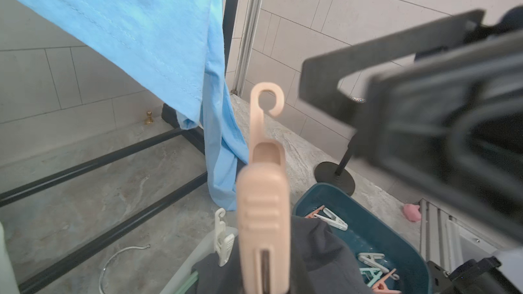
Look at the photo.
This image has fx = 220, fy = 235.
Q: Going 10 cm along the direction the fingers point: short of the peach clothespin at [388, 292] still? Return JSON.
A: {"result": true}
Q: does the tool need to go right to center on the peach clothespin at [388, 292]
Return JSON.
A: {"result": true}
